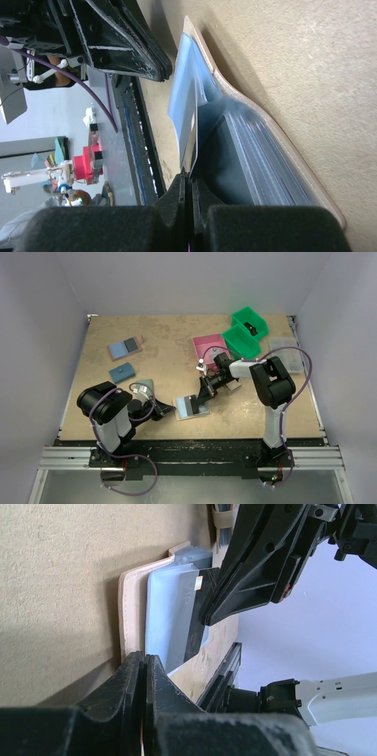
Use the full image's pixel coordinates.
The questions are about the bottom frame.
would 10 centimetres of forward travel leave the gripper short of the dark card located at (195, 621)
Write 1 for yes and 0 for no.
0
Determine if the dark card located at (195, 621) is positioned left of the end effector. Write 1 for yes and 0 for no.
0
